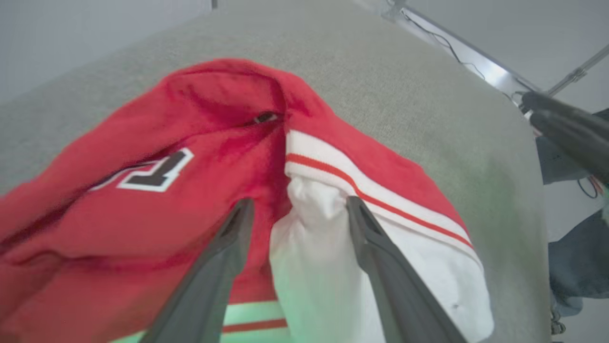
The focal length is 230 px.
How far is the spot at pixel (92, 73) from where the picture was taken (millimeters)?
192 millimeters

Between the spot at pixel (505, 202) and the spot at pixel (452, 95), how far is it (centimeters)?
17.8 centimeters

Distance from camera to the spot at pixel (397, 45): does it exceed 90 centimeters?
No

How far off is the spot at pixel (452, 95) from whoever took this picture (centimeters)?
34.8 centimeters

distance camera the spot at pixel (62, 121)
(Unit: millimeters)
158 millimeters

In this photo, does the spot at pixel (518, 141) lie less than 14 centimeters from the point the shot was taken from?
No

